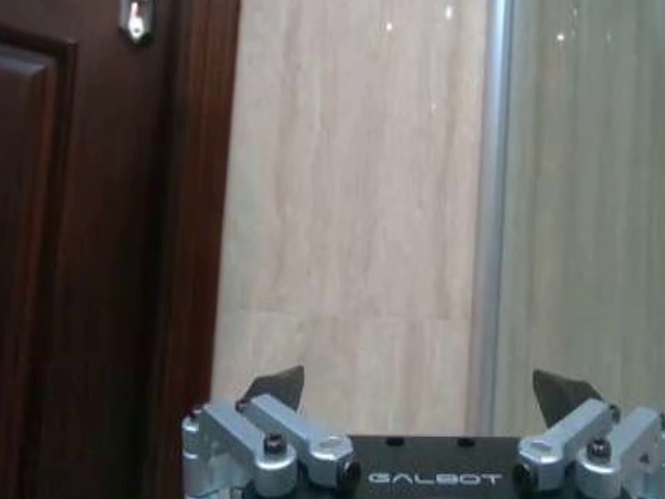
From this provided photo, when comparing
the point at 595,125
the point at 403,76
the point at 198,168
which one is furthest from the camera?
the point at 403,76

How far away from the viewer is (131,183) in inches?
29.79

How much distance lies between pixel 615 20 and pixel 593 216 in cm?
24.8

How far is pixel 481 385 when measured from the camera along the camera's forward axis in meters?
0.90

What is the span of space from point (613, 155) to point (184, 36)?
670 mm

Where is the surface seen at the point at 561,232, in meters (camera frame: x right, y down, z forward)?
(0.403, -0.022, 0.807)

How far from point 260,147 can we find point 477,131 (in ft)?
1.46

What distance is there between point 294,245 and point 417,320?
256 mm

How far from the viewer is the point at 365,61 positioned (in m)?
0.82

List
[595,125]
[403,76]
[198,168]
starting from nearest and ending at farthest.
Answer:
[198,168] → [595,125] → [403,76]

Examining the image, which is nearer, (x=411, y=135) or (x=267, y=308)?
(x=267, y=308)

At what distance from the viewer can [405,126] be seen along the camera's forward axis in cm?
85.8

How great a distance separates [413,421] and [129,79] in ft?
2.03

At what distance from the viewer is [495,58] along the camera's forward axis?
933mm

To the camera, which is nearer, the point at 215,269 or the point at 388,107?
the point at 215,269

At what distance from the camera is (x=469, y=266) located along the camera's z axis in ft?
3.03

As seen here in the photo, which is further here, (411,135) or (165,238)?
(411,135)

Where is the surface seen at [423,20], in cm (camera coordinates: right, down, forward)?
(17.1, -32.1, 87.6)

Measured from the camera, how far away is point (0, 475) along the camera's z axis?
70.2 cm

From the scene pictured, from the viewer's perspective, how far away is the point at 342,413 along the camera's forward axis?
31.63 inches

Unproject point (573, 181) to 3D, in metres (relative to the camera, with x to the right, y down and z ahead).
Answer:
(0.418, -0.088, 0.791)

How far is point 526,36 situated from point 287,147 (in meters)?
0.52

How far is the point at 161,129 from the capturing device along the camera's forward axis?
763 millimetres
